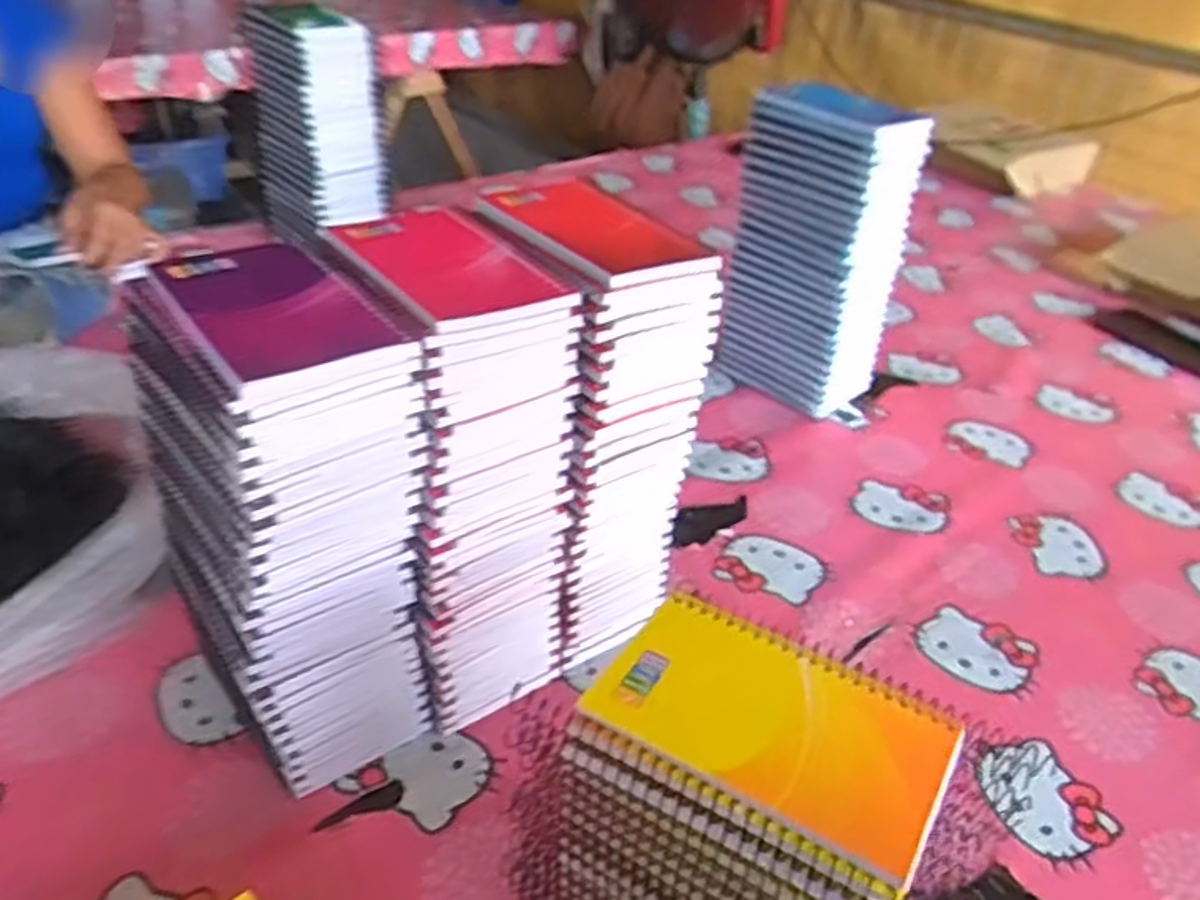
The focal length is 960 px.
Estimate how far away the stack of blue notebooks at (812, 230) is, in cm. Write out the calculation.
Edge pixels: (850, 91), (773, 399)
Actual span ≈ 30.8 cm
Apparent span = √((850 - 773)² + (399 - 91)²) = 317 px
Distance = focal length · actual span / apparent span = 960 · 30.8 / 317 = 93.3 cm
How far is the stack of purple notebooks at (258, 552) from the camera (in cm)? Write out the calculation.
Edge pixels: (254, 246), (357, 770)
Actual span ≈ 28.6 cm
Apparent span = √((357 - 254)² + (770 - 246)²) = 534 px
Distance = focal length · actual span / apparent span = 960 · 28.6 / 534 = 51.4 cm
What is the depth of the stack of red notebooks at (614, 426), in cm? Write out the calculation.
Edge pixels: (534, 182), (626, 639)
Actual span ≈ 30.5 cm
Apparent span = √((626 - 534)² + (639 - 182)²) = 466 px
Distance = focal length · actual span / apparent span = 960 · 30.5 / 466 = 62.8 cm
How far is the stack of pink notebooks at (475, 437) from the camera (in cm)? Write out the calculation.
Edge pixels: (423, 209), (539, 689)
Actual span ≈ 29.5 cm
Apparent span = √((539 - 423)² + (689 - 209)²) = 494 px
Distance = focal length · actual span / apparent span = 960 · 29.5 / 494 = 57.3 cm
